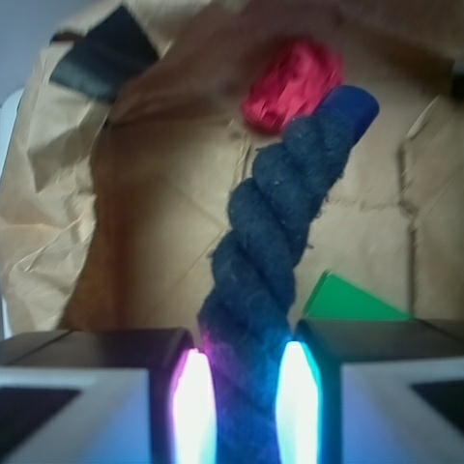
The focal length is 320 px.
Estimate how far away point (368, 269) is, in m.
0.20
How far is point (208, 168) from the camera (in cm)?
21.0
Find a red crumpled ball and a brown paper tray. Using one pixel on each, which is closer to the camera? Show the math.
Red crumpled ball: at (290, 81), depth ~ 17.9 cm
Brown paper tray: at (54, 243), depth ~ 10.9 cm
Depths: 10.9 < 17.9
Answer: brown paper tray
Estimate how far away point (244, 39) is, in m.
0.17
